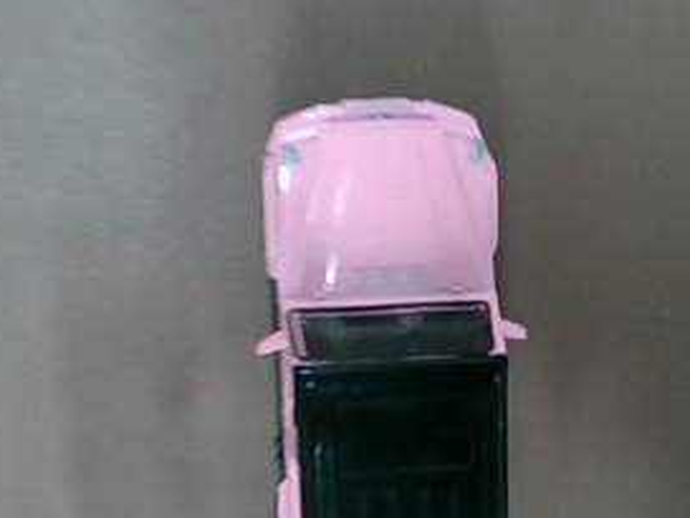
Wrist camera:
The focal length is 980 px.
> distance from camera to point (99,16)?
224 mm
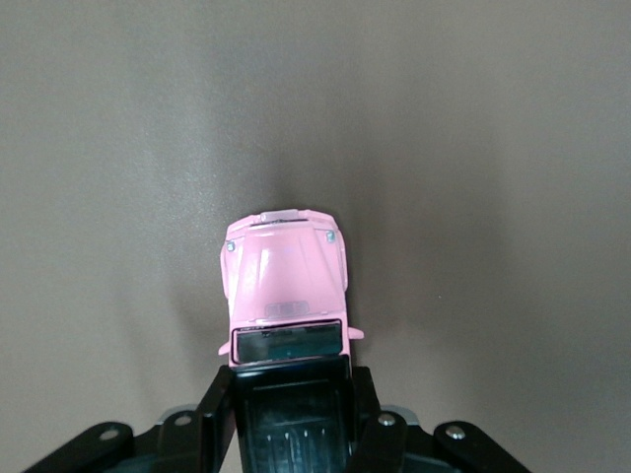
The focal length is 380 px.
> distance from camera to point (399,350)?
185 mm
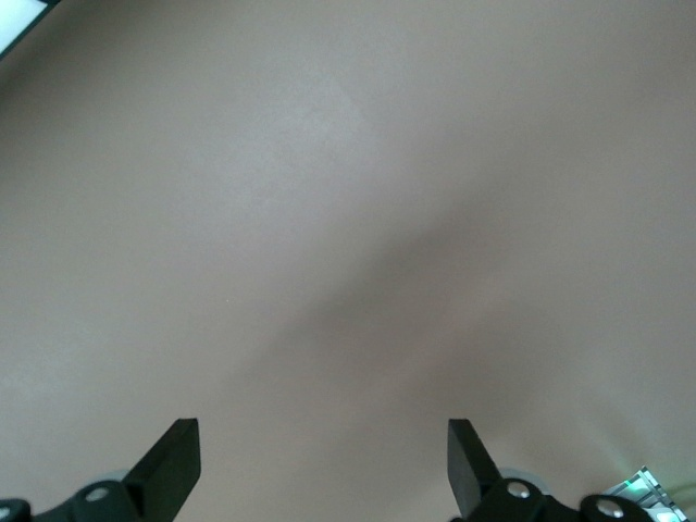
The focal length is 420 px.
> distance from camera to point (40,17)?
442 mm
